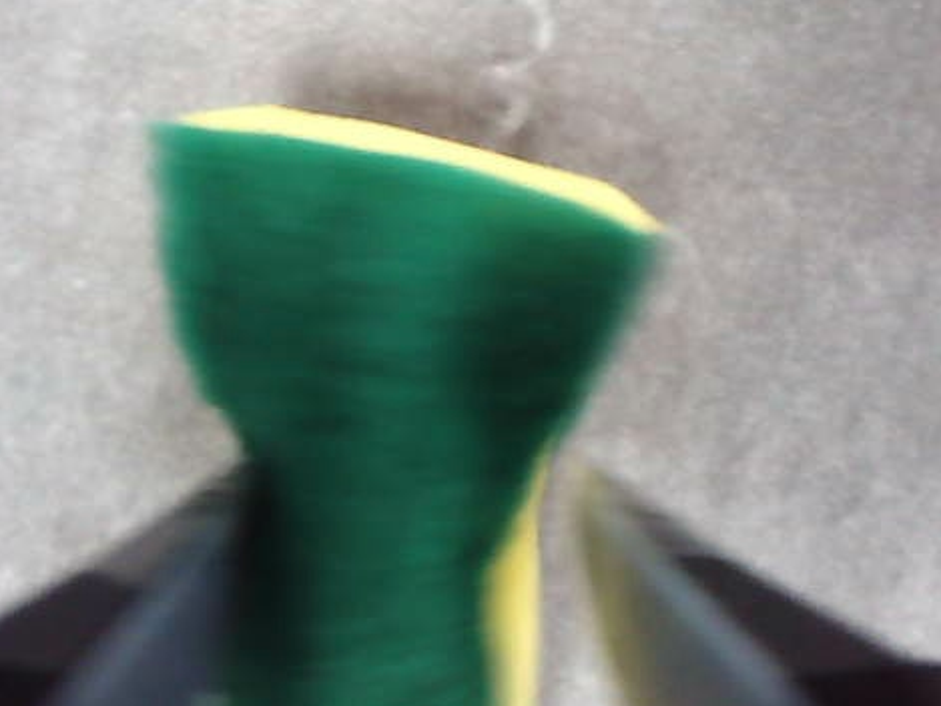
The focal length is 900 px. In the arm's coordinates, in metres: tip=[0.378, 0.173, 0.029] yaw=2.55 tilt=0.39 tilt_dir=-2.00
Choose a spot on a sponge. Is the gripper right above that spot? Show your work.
Sponge: at (402, 303)
Spot straight below the gripper: (414, 484)
Offset right in the image: about -0.001 m
Offset up in the image: about 0.027 m
Image right, in the arm's axes = (cos(yaw), sin(yaw)) = (cos(2.55), sin(2.55)) = (-0.830, 0.558)
Image up, in the arm's axes = (-sin(yaw), cos(yaw)) = (-0.558, -0.830)
Move = offset right * image right + offset up * image up = -0.001 * (-0.830, 0.558) + 0.027 * (-0.558, -0.830) = (-0.014, -0.023) m
Target = tip + move = (0.378, 0.173) + (-0.014, -0.023) = (0.364, 0.150) m
Length of the move = sqrt((-0.014)^2 + (-0.023)^2) = 0.027 m
Lined up (within 0.02 m)? 0.027 >= 0.02, so no
